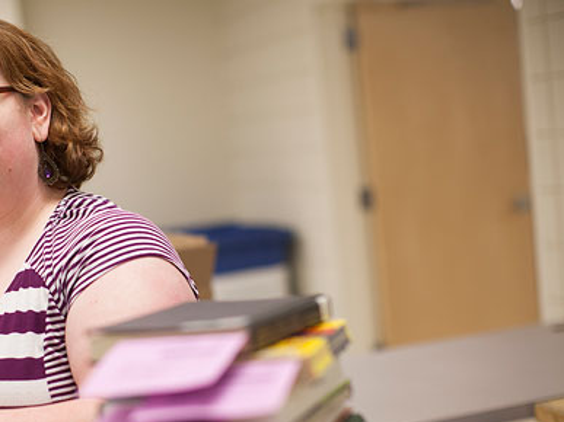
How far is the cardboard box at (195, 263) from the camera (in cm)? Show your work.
Endpoints: (176, 232), (211, 299)
Physical size ≈ 21.4 cm
Size in the image = √((211 − 176)² + (299 − 232)²) = 76 px
Focal length ≈ 1760 px
Distance from the camera = focal length × physical size / size in the image = 1760 × 21.4 / 76 = 495.6 cm
